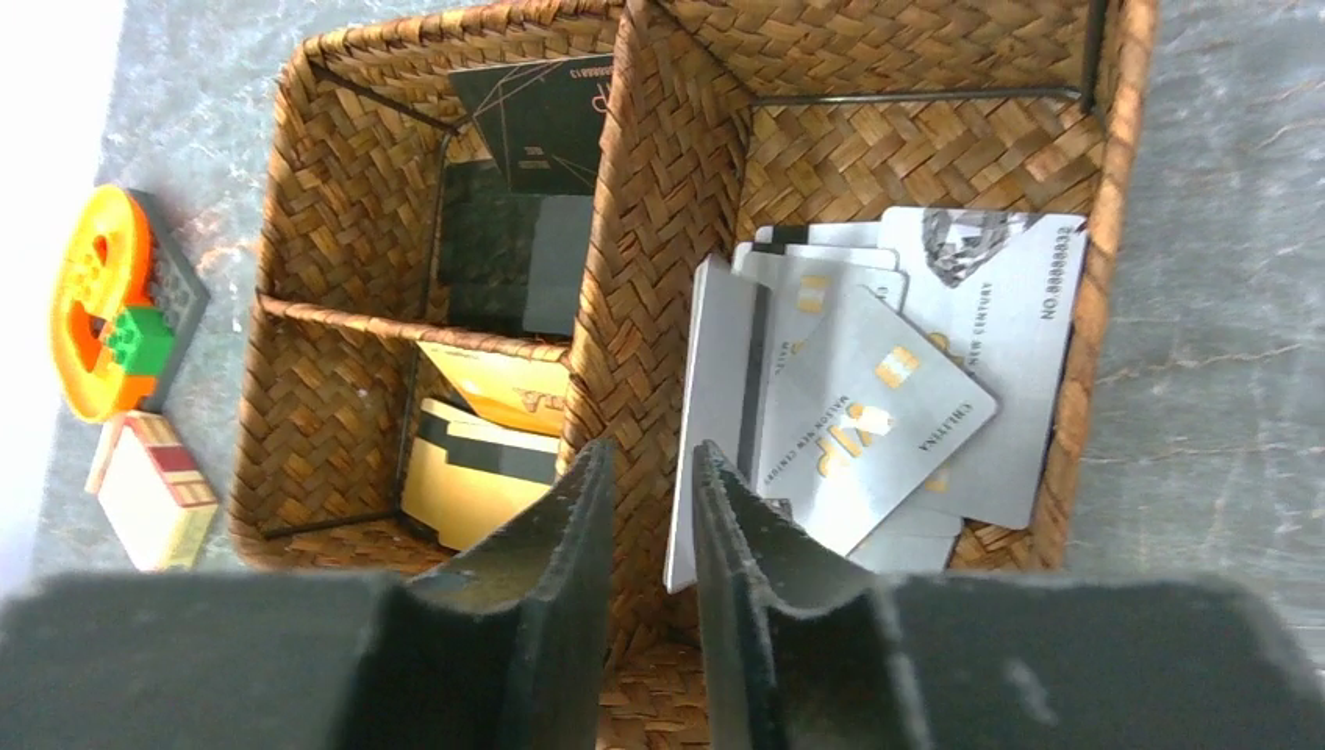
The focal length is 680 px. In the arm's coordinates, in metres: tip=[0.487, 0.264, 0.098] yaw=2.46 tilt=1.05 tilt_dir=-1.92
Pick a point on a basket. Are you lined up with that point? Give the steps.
Basket: at (633, 236)
Spot straight below the gripper: (771, 446)
Offset right in the image ≈ -0.017 m
Offset up in the image ≈ 0.056 m
Image right, in the arm's axes = (cos(yaw), sin(yaw)) = (cos(2.46), sin(2.46)) = (-0.777, 0.630)
Image up, in the arm's axes = (-sin(yaw), cos(yaw)) = (-0.630, -0.777)
Move = offset right × image right + offset up × image up = -0.017 × (-0.777, 0.630) + 0.056 × (-0.630, -0.777) = (-0.022, -0.054) m
New position = tip + move = (0.487, 0.264) + (-0.022, -0.054) = (0.465, 0.210) m
Length of the move = √((-0.022)² + (-0.054)²) = 0.058 m
Lined up (within 0.02 m)? 0.058 ≥ 0.02, so no
